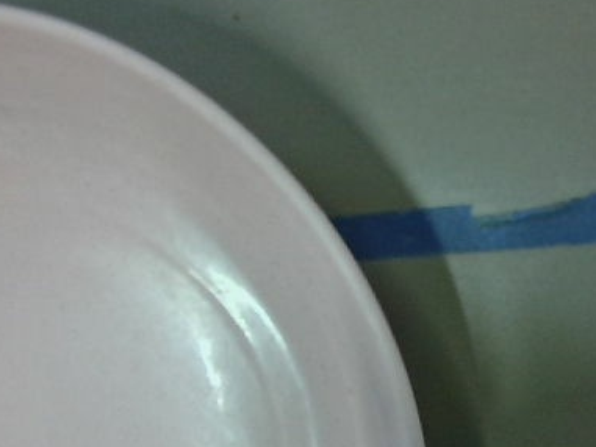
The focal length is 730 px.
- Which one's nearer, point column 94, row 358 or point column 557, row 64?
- Point column 557, row 64.
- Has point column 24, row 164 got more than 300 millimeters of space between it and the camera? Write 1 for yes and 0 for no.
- 0
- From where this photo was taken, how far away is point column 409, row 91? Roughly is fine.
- 145 millimeters.
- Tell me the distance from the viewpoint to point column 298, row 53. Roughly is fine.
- 153 millimeters.
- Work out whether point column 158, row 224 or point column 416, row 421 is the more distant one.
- Point column 158, row 224.
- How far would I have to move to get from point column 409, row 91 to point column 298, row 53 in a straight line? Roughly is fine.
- 25 millimeters.
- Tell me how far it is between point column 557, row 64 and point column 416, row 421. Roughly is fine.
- 75 millimeters.
